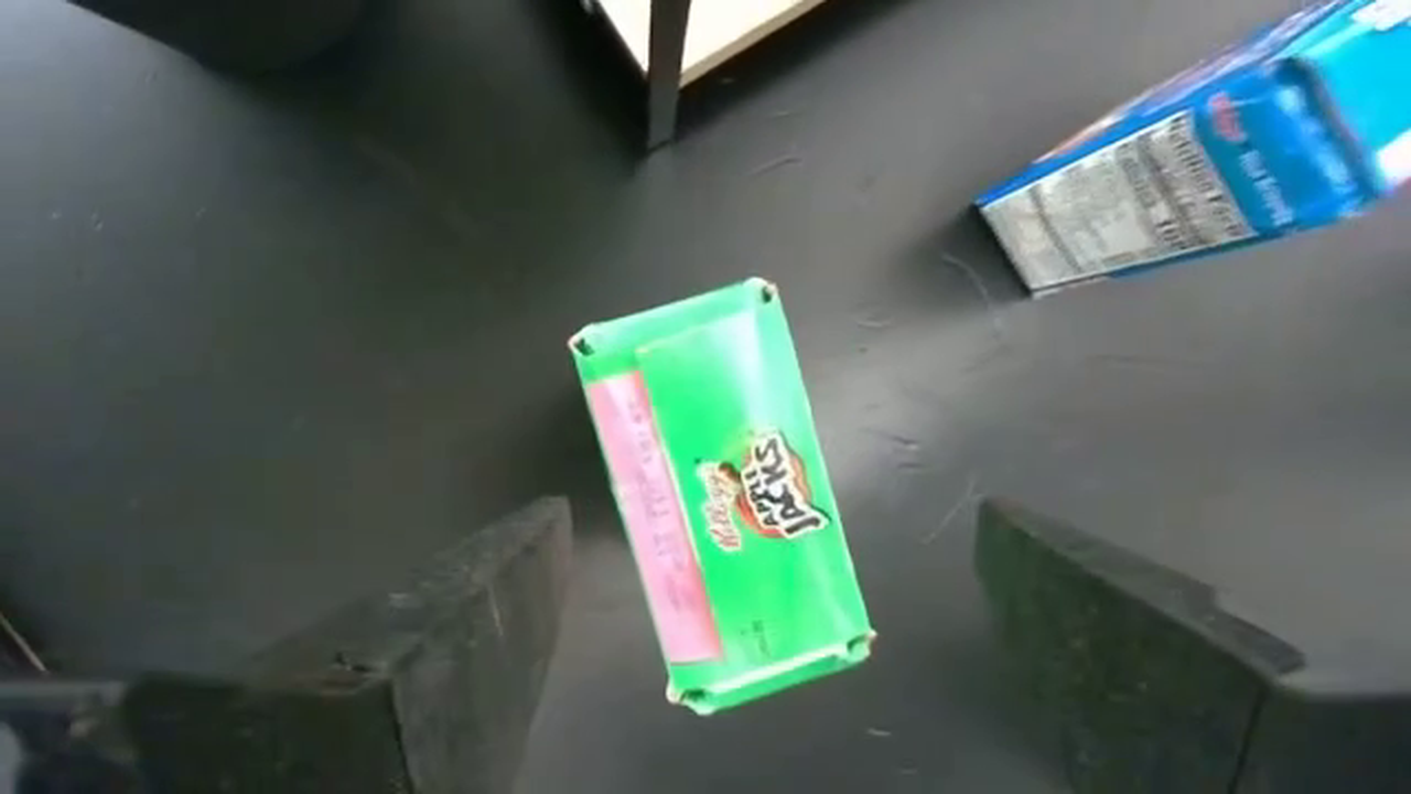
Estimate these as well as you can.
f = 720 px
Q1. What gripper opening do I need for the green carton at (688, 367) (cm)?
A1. Roughly 3.9 centimetres.

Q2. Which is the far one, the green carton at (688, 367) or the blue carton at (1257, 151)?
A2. The blue carton.

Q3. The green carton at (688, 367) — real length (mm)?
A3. Roughly 75 millimetres.

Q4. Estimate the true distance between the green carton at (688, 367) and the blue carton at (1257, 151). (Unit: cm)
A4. Roughly 13.7 centimetres.

